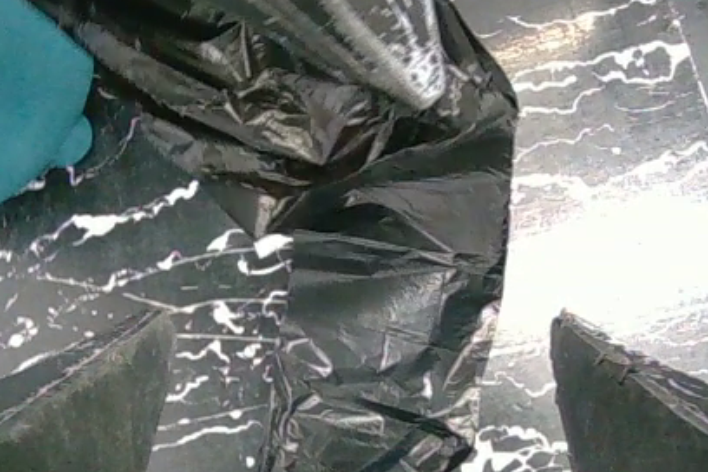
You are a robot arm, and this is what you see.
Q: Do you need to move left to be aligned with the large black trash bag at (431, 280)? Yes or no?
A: No
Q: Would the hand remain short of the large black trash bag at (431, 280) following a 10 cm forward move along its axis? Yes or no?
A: Yes
